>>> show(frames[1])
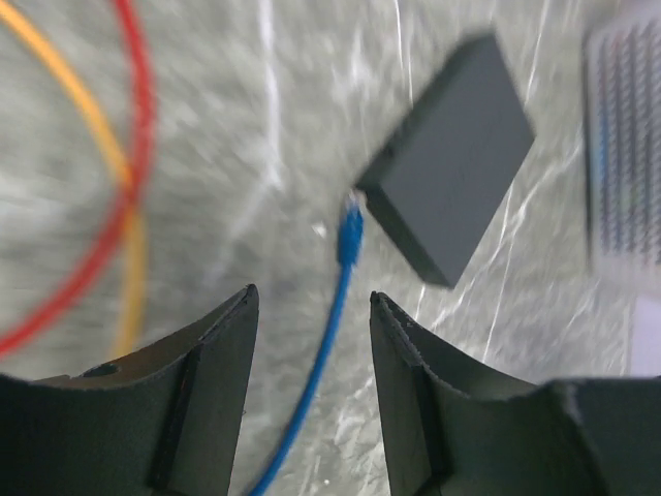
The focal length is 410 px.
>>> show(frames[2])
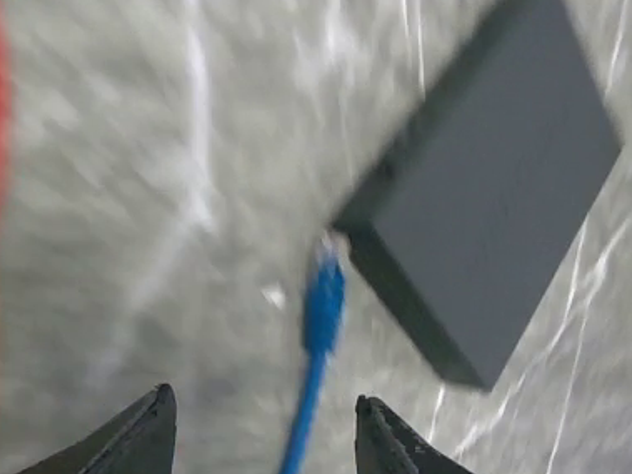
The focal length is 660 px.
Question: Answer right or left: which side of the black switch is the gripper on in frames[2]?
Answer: left

